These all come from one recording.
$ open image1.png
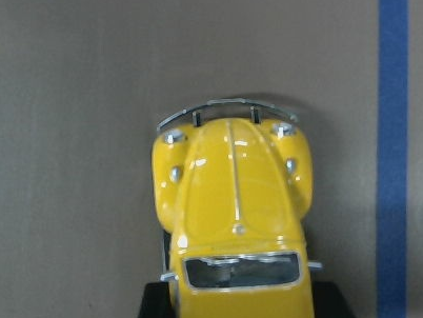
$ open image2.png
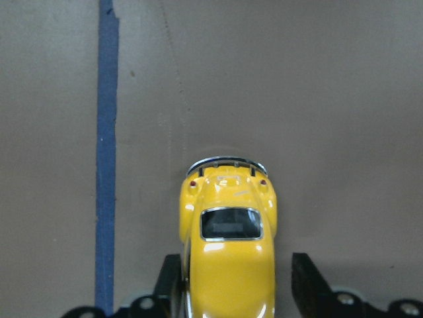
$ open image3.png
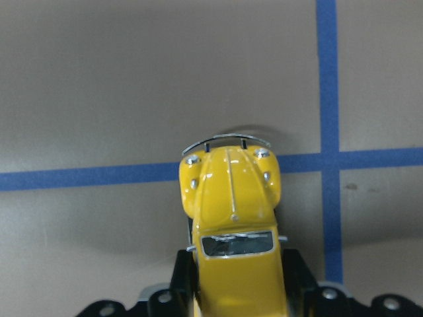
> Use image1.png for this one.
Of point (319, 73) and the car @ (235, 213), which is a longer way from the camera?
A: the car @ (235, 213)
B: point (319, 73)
B
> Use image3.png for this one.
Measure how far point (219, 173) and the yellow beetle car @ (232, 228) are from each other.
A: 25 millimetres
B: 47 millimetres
A
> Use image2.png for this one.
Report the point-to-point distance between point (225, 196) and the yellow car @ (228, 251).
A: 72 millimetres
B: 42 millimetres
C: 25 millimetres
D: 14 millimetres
C
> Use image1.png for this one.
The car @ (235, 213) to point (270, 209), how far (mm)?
10 millimetres
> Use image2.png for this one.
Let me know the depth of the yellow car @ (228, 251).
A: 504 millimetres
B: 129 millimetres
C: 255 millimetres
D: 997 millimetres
B
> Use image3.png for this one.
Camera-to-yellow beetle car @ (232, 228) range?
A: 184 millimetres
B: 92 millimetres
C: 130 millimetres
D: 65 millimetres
C
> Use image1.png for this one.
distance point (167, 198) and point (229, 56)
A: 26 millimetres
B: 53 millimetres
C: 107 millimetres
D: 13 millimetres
B
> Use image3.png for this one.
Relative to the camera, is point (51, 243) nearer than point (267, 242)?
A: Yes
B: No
B
